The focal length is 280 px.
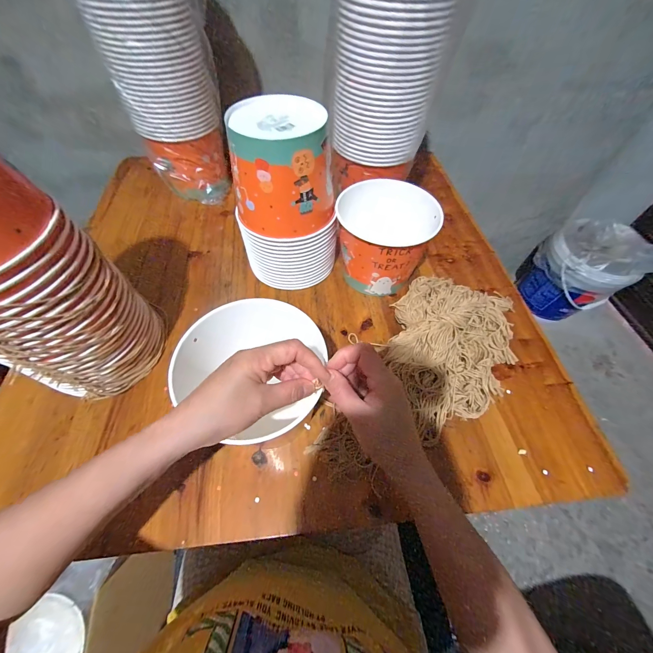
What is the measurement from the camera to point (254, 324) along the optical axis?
13.36 inches

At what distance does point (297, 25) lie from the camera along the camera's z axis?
23.87 inches

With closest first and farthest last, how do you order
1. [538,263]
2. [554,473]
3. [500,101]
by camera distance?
[554,473] → [500,101] → [538,263]

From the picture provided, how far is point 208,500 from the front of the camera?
0.35 m

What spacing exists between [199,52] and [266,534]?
74.4 cm

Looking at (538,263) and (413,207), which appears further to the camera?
(538,263)

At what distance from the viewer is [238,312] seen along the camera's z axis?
1.112 ft

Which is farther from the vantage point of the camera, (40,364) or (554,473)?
(554,473)

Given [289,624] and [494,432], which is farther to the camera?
[494,432]

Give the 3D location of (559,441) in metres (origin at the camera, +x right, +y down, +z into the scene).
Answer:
(0.319, 0.158, 0.389)

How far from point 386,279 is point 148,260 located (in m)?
0.45

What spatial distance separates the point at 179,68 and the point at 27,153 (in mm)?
560

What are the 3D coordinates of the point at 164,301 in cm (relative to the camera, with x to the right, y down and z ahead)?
(-28.4, -4.3, 49.7)

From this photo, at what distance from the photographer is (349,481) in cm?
36.0

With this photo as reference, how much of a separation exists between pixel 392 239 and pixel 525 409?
31.3 centimetres

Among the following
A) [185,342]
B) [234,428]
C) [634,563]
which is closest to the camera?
[234,428]

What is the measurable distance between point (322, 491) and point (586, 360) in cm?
145.6

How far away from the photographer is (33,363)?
12.60 inches

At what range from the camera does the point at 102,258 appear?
13.74 inches

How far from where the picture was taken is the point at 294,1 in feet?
1.90

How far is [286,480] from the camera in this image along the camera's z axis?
362mm

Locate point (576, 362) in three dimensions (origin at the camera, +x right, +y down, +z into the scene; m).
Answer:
(1.111, 0.160, 1.261)

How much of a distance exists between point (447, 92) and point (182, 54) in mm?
699
